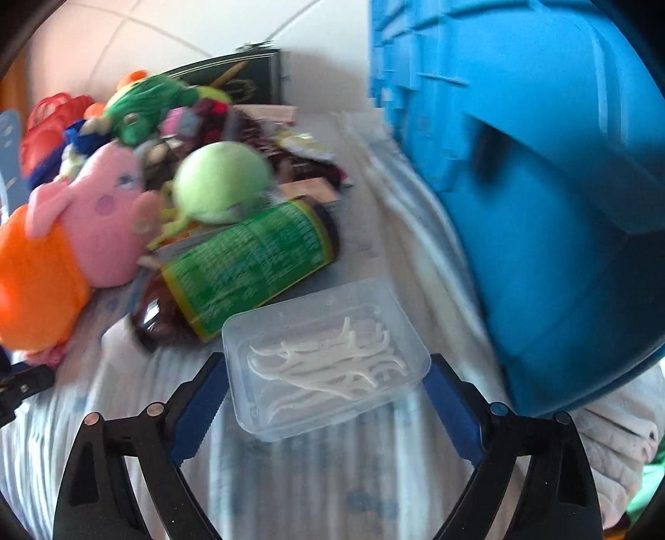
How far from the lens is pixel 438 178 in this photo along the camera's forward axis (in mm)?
102

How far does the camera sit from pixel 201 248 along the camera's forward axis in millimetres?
121

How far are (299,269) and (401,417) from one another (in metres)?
0.092

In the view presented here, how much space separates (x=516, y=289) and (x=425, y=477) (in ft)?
0.327

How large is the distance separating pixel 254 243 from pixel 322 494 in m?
0.125

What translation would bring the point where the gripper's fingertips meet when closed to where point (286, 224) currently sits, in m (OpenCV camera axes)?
(-0.023, -0.067, 0.002)

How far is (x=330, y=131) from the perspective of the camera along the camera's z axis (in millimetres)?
394

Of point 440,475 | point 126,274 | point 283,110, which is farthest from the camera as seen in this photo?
point 283,110

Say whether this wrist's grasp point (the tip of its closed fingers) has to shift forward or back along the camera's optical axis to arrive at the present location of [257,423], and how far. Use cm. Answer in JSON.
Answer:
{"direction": "back", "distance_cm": 3.0}

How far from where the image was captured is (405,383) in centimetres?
10.9

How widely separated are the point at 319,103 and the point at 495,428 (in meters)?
0.724

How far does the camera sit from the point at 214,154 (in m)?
0.140

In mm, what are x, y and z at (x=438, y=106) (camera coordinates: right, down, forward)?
(50, -79, 86)

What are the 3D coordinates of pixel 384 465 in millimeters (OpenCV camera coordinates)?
(26, 84, 95)

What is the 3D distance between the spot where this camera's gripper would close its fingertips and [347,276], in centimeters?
5.9

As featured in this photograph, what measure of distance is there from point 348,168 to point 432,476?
304mm

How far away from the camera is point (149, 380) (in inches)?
4.61

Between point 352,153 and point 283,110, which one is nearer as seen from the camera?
point 352,153

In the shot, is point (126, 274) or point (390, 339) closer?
point (390, 339)

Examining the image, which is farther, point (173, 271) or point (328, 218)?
point (328, 218)

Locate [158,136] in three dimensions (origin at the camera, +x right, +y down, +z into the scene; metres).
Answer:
(-0.204, -0.178, 0.221)

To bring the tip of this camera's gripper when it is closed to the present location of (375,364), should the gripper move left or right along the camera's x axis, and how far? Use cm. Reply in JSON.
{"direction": "right", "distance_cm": 2.2}

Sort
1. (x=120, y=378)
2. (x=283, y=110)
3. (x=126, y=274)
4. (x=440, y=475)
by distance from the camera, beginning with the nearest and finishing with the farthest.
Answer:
1. (x=440, y=475)
2. (x=120, y=378)
3. (x=126, y=274)
4. (x=283, y=110)

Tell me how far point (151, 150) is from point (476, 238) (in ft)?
1.063

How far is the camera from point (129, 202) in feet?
0.481

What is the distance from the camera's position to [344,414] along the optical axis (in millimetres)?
108

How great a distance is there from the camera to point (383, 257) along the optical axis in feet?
0.598
